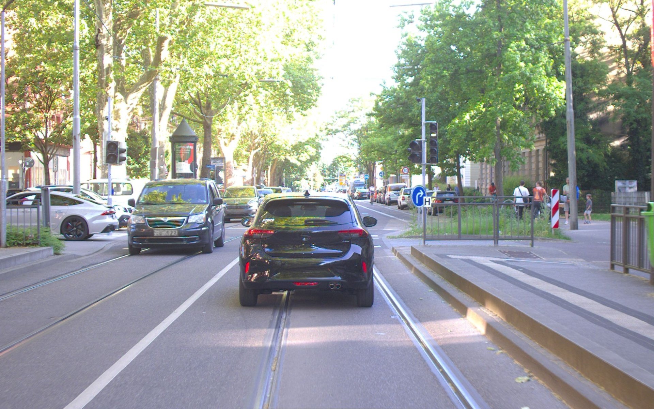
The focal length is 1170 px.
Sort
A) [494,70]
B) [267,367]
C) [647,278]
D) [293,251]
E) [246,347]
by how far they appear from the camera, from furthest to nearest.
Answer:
[494,70] > [647,278] > [293,251] > [246,347] > [267,367]

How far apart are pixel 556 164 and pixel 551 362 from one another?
60327 mm

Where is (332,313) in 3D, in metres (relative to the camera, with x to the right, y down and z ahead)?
(0.10, 1.35, 14.01)

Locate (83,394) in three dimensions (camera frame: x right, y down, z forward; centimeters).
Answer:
(-174, 139, 839)

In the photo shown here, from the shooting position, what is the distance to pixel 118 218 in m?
33.9

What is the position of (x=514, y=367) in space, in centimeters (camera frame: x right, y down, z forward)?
(157, 138, 967)

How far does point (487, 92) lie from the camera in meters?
50.9

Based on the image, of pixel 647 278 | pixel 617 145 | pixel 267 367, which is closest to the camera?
pixel 267 367

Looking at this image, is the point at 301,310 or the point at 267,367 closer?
the point at 267,367

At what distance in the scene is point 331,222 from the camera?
14.1 metres

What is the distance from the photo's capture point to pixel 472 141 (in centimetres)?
5143

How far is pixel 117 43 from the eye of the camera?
1854 inches

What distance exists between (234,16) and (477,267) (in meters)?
29.3

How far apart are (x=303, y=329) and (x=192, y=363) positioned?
264 cm

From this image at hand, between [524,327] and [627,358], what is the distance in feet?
9.95

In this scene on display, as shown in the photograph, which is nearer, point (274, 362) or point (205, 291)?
point (274, 362)

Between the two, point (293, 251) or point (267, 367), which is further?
point (293, 251)

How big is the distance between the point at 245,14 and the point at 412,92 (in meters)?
30.6

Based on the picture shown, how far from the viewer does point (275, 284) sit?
1393cm

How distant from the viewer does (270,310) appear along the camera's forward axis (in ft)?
47.1

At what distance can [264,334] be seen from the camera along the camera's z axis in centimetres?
1206

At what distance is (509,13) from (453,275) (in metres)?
33.4

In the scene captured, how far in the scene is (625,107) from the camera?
54.9 m
